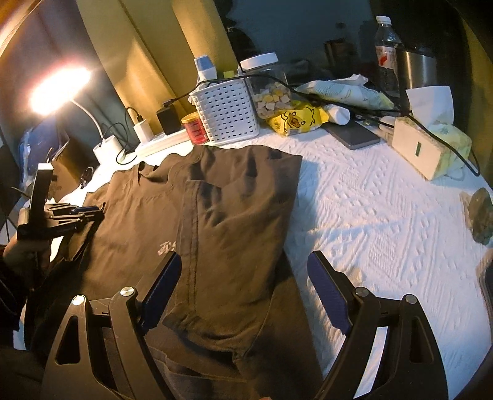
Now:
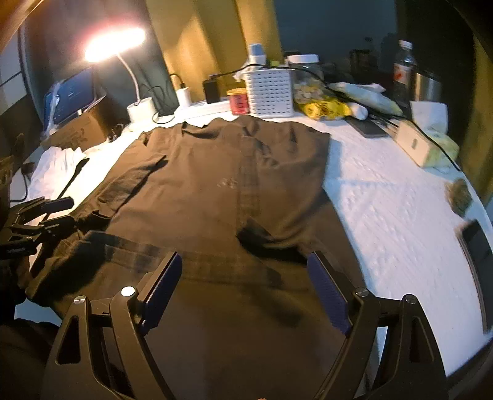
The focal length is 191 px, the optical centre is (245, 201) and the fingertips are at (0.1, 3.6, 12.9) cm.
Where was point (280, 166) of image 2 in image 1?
[227, 223]
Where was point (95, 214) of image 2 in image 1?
[55, 284]
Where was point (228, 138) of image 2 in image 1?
[175, 181]
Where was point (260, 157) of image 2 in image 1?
[202, 212]
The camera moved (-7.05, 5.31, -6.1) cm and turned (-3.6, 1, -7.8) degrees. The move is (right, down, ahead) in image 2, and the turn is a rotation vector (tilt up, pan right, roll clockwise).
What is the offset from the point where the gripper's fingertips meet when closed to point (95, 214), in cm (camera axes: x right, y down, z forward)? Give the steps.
Same point in image 1: (55, 284)
Lens distortion: too large to triangulate
Estimated depth ≈ 22.3 cm
Right of the camera ≈ -22.8 cm
Down from the camera ≈ 2.0 cm
Offset = (right, down, depth) − fingertips = (-22.8, 2.0, 22.3) − (0.1, 3.6, 12.9) = (-22.9, -1.6, 9.4) cm
If I closed now, would that point be between the fingertips? no
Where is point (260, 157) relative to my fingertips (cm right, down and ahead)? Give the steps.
Same point in image 1: (202, 212)
Lens distortion: small
Corrected for the turn = (202, 212) rotated by (3.6, -1, 7.8) degrees = (198, 194)
Parallax in x = 198 − 260 = -62 px
Pixels from centre = 198 − 245 = -47 px
Depth = (focal length × move right − pixels from centre × move ahead) ÷ parallax = (191 × (-7.05) − (-47) × (-6.1)) ÷ (-62) = (-1346.55 − 286.7) ÷ (-62) = -1633.25 ÷ (-62) = 26.3 cm
Right of the camera ≈ 2.2 cm
Down from the camera ≈ -6.2 cm
Offset = (right, down, depth) − fingertips = (2.2, -6.2, 26.3) − (0.1, 3.6, 12.9) = (2.1, -9.8, 13.4) cm
If I closed now, would that point be between the fingertips? no
